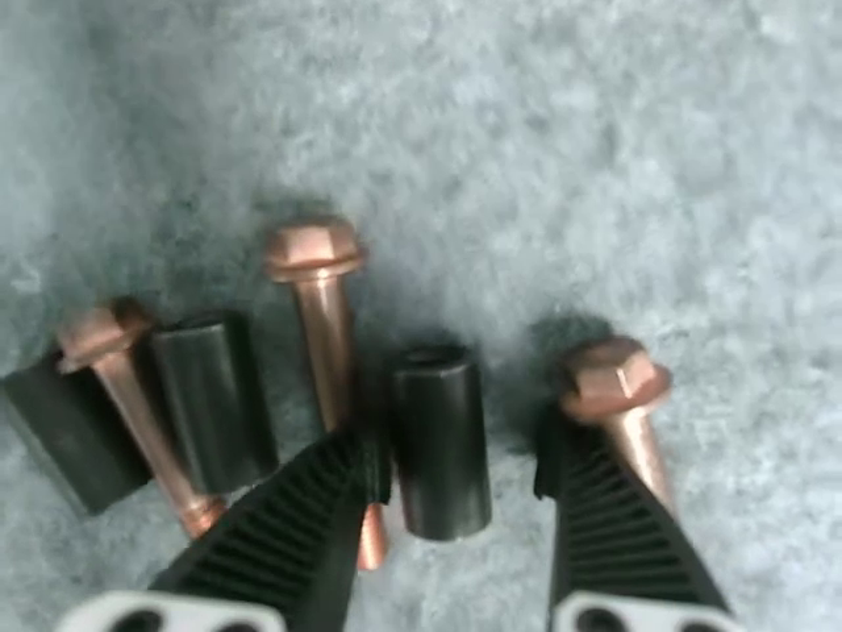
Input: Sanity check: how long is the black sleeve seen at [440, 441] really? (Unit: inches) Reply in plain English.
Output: Along its longest axis, the black sleeve seen at [440, 441] measures 1.4 in.
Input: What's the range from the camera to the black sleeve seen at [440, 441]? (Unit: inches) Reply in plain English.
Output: Looking through the camera, the black sleeve seen at [440, 441] is about 4.0 in away.
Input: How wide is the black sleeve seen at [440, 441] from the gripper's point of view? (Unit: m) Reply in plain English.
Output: From the image, the width of the black sleeve seen at [440, 441] is estimated at 0.017 m.
